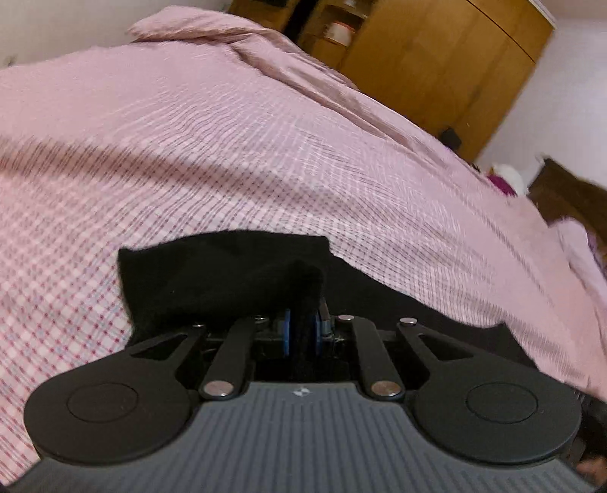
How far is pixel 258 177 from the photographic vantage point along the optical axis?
9.78 inches

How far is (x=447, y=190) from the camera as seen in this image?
62.8 centimetres

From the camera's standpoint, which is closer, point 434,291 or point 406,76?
point 434,291

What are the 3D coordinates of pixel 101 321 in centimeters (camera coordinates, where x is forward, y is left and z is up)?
(11.1, 10.0, -4.0)

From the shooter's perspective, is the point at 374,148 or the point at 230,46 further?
the point at 230,46

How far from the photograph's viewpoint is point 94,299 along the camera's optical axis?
11.6 centimetres

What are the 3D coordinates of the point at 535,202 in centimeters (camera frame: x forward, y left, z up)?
(143.1, -157.2, 26.1)

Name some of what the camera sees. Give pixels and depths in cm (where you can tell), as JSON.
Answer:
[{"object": "pink checked bedsheet", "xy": [227, 151], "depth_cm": 25.9}, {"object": "black garment", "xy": [212, 277]}, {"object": "dark wooden headboard", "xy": [565, 190]}]

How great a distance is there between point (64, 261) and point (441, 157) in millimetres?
957

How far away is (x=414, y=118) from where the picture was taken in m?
2.37

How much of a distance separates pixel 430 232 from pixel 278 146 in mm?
229

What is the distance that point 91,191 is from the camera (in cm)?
16.2

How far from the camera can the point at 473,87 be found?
2.07 meters

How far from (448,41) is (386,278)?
2.75 meters

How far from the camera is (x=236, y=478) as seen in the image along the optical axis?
1.38 inches

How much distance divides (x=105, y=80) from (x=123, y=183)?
260 mm

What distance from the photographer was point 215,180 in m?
0.23

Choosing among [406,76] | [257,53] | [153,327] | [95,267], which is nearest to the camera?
[153,327]
